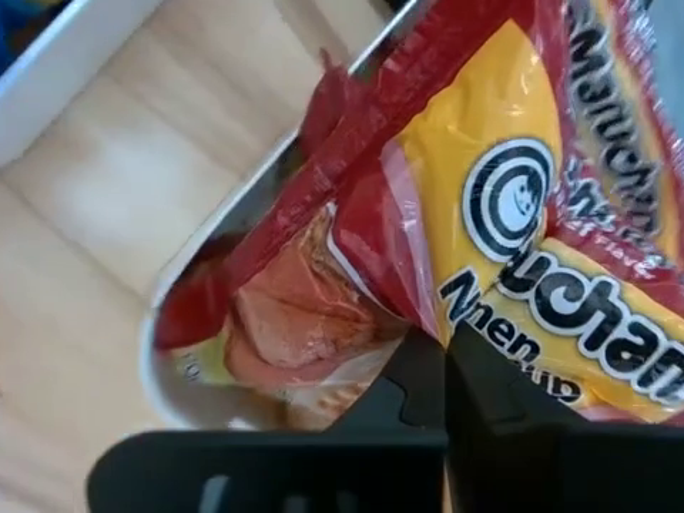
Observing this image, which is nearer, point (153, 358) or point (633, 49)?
point (633, 49)

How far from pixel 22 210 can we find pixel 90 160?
0.086 ft

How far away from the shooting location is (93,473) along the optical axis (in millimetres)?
38

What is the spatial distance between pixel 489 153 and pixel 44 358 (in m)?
0.16

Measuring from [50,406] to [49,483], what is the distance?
0.03 metres

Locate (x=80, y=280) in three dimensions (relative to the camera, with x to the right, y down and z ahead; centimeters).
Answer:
(-8.9, 0.8, 16.5)

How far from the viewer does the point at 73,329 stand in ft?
0.54

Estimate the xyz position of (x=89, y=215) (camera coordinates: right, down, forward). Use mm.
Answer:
(-86, -14, 167)

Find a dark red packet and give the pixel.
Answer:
(552, 271)

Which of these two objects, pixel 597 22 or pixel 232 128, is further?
pixel 232 128

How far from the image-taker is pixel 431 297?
9.3cm

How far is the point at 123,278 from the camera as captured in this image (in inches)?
6.74

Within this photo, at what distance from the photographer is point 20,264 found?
15.9 cm

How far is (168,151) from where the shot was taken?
17.7 cm

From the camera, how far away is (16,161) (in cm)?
15.8

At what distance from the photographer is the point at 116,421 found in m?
0.17

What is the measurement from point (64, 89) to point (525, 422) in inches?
6.25

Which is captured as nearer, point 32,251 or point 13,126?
point 13,126
